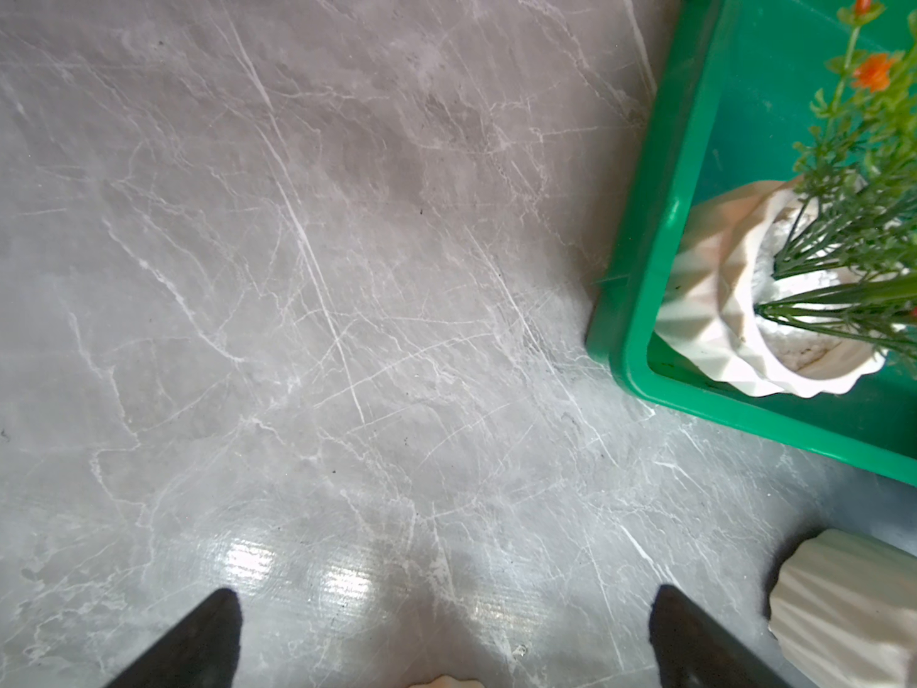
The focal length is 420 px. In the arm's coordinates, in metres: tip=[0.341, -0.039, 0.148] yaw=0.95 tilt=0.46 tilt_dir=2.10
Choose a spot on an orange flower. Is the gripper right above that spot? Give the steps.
Orange flower: at (873, 72)
Going straight down, the gripper lands at: (401, 458)
Error right in the picture: about 0.120 m
Error up in the picture: about 0.125 m
Picture right, in the arm's axes = (cos(yaw), sin(yaw)) = (cos(0.95), sin(0.95)) = (0.582, 0.813)
Picture up, in the arm's axes = (-sin(yaw), cos(yaw)) = (-0.813, 0.582)
Move = error right * picture right + error up * picture up = 0.120 * (0.582, 0.813) + 0.125 * (-0.813, 0.582) = (-0.032, 0.170) m
Target = tip + move = (0.341, -0.039) + (-0.032, 0.170) = (0.309, 0.131) m
Length of the move = sqrt((-0.032)^2 + 0.170^2) = 0.173 m
Lined up (within 0.02 m)? 0.173 >= 0.02, so no
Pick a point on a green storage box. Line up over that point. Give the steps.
Green storage box: at (744, 74)
Going straight down, the gripper lands at: (401, 458)
Error right in the picture: about 0.197 m
Error up in the picture: about 0.200 m
Picture right, in the arm's axes = (cos(yaw), sin(yaw)) = (cos(0.95), sin(0.95)) = (0.582, 0.813)
Picture up, in the arm's axes = (-sin(yaw), cos(yaw)) = (-0.813, 0.582)
Move = error right * picture right + error up * picture up = 0.197 * (0.582, 0.813) + 0.200 * (-0.813, 0.582) = (-0.048, 0.277) m
Target = tip + move = (0.341, -0.039) + (-0.048, 0.277) = (0.293, 0.238) m
Length of the move = sqrt((-0.048)^2 + 0.277^2) = 0.281 m
Lined up before the move (within 0.02 m)? 0.281 >= 0.02, so no
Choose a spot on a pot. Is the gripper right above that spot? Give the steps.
Pot: at (706, 323)
Going straight down, the gripper lands at: (401, 458)
Error right in the picture: about 0.124 m
Error up in the picture: about 0.064 m
Picture right, in the arm's axes = (cos(yaw), sin(yaw)) = (cos(0.95), sin(0.95)) = (0.582, 0.813)
Picture up, in the arm's axes = (-sin(yaw), cos(yaw)) = (-0.813, 0.582)
Move = error right * picture right + error up * picture up = 0.124 * (0.582, 0.813) + 0.064 * (-0.813, 0.582) = (0.020, 0.138) m
Target = tip + move = (0.341, -0.039) + (0.020, 0.138) = (0.361, 0.099) m
Length of the move = sqrt(0.020^2 + 0.138^2) = 0.139 m
Lined up (within 0.02 m)? 0.139 >= 0.02, so no
